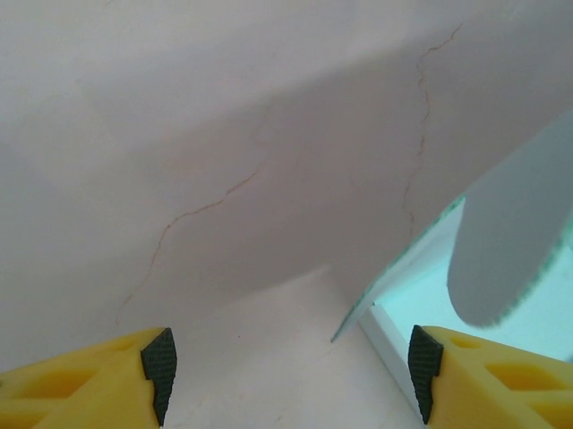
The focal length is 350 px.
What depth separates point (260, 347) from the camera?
19.6 centimetres

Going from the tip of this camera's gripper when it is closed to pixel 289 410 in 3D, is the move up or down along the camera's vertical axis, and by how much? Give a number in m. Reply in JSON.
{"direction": "down", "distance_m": 0.069}

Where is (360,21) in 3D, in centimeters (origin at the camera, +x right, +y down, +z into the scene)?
(6.4, -16.8, 30.5)

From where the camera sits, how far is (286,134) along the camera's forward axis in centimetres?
25.5

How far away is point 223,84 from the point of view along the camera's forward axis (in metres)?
0.27

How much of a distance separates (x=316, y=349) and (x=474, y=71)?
0.25m

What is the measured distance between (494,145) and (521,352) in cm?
22.5

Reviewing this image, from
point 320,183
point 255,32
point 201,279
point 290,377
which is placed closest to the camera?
point 290,377

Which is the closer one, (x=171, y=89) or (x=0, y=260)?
(x=0, y=260)

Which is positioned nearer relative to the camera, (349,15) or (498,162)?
(498,162)

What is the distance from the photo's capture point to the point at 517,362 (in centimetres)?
7.0

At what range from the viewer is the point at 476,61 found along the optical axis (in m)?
0.29

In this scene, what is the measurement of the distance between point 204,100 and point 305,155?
89 mm

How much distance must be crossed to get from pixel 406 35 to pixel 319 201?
17.9cm

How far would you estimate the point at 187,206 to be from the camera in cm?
23.0

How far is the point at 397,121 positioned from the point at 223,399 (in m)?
0.22

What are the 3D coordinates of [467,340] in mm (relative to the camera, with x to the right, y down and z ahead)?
(41, 29, 79)

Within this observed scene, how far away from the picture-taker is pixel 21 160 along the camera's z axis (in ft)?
0.79

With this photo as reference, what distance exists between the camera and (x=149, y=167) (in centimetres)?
24.1

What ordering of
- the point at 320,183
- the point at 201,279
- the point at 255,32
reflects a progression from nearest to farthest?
1. the point at 201,279
2. the point at 320,183
3. the point at 255,32

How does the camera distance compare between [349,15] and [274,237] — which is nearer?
[274,237]

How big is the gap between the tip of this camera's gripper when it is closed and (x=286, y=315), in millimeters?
113

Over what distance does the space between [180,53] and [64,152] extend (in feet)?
0.39

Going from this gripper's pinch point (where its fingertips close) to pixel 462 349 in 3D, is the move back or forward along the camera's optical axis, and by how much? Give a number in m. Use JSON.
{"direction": "back", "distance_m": 0.018}

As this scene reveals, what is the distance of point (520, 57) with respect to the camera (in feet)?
0.96

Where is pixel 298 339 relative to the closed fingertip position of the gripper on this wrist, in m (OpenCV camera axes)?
(0.005, 0.036, 0.105)

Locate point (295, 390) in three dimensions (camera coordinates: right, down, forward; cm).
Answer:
(0.4, 9.4, 18.7)
